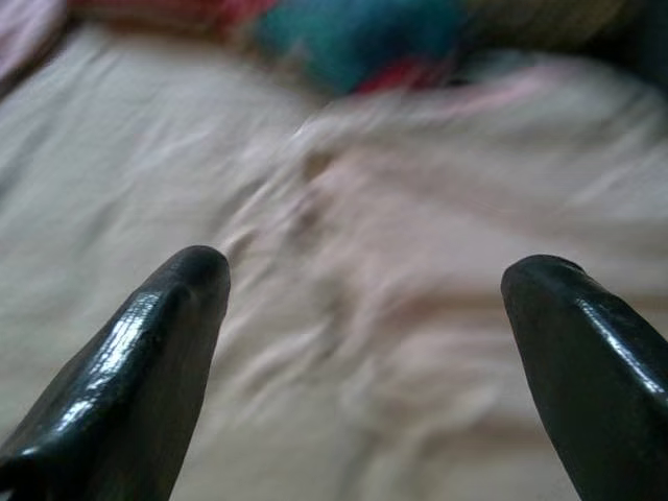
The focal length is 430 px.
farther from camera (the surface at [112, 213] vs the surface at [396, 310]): the surface at [112, 213]
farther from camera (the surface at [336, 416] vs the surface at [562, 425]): the surface at [336, 416]
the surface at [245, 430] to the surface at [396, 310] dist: 162mm
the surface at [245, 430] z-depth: 343mm
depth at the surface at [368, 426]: 350mm
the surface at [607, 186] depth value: 380mm
